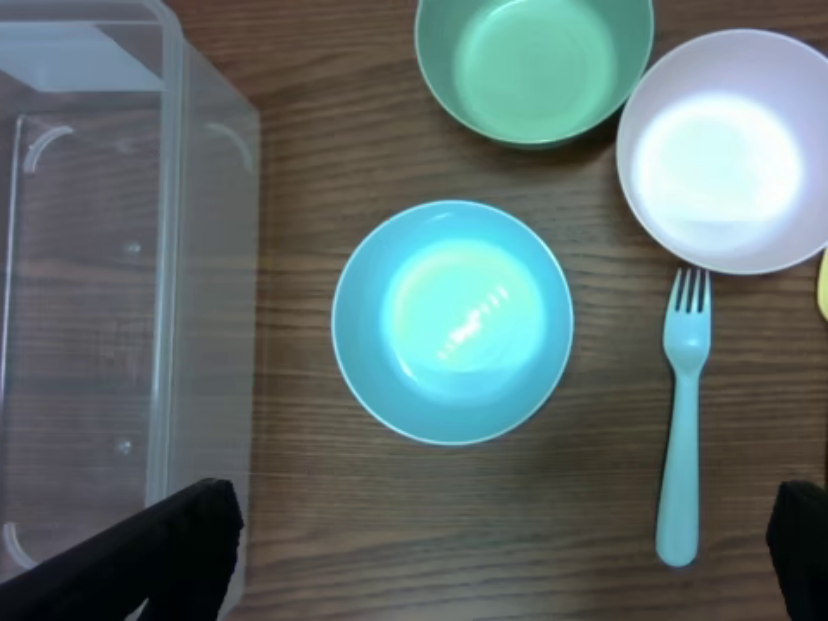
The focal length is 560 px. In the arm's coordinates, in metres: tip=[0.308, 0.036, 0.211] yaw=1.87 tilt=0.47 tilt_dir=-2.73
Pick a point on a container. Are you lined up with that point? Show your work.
Container: pixel (104, 128)
Spot straight below the gripper: (518, 391)
Offset right in the image: about -0.259 m
Offset up in the image: about 0.155 m
Image right, in the arm's axes = (cos(yaw), sin(yaw)) = (cos(1.87), sin(1.87)) = (-0.295, 0.956)
Image up, in the arm's axes = (-sin(yaw), cos(yaw)) = (-0.956, -0.295)
Move = offset right * image right + offset up * image up = -0.259 * (-0.295, 0.956) + 0.155 * (-0.956, -0.295) = (-0.072, -0.293) m
Goal = tip + move = (0.308, 0.036) + (-0.072, -0.293) = (0.236, -0.257) m
Length of the move = sqrt((-0.072)^2 + (-0.293)^2) = 0.302 m
Lined up (within 0.02 m)? 0.302 >= 0.02, so no
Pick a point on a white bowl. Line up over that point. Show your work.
White bowl: pixel (744, 149)
Spot straight below the gripper: (518, 391)
Offset right in the image: about 0.124 m
Offset up in the image: about 0.133 m
Image right, in the arm's axes = (cos(yaw), sin(yaw)) = (cos(1.87), sin(1.87)) = (-0.295, 0.956)
Image up, in the arm's axes = (-sin(yaw), cos(yaw)) = (-0.956, -0.295)
Move = offset right * image right + offset up * image up = 0.124 * (-0.295, 0.956) + 0.133 * (-0.956, -0.295) = (-0.164, 0.079) m
Goal = tip + move = (0.308, 0.036) + (-0.164, 0.079) = (0.144, 0.115) m
Length of the move = sqrt((-0.164)^2 + 0.079^2) = 0.182 m
Already lined up (within 0.02 m)? 0.182 >= 0.02, so no
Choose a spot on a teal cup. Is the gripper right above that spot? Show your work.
Teal cup: pixel (532, 62)
Spot straight below the gripper: (518, 391)
Offset right in the image: about 0.006 m
Offset up in the image: about 0.186 m
Image right, in the arm's axes = (cos(yaw), sin(yaw)) = (cos(1.87), sin(1.87)) = (-0.295, 0.956)
Image up, in the arm's axes = (-sin(yaw), cos(yaw)) = (-0.956, -0.295)
Move = offset right * image right + offset up * image up = 0.006 * (-0.295, 0.956) + 0.186 * (-0.956, -0.295) = (-0.180, -0.049) m
Goal = tip + move = (0.308, 0.036) + (-0.180, -0.049) = (0.128, -0.013) m
Length of the move = sqrt((-0.180)^2 + (-0.049)^2) = 0.187 m
Lined up (within 0.02 m)? 0.187 >= 0.02, so no
